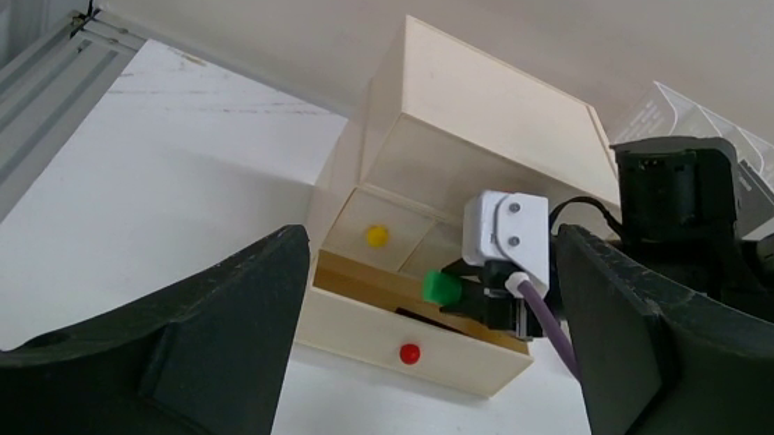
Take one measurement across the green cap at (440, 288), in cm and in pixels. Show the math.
Physical size: about 3.2 cm
Opposite edges: (423, 288), (462, 288)
Size in the image = 462 - 423 = 39 px
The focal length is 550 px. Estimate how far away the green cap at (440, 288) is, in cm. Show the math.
Distance from the camera = focal length * physical size / size in the image = 550 * 3.2 / 39 = 45.1 cm
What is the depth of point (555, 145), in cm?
47.9
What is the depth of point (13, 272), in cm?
40.9
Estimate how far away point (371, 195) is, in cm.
43.7
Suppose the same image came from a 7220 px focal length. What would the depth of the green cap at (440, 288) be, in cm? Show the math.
Distance from the camera = focal length * physical size / size in the image = 7220 * 3.2 / 39 = 592.4 cm
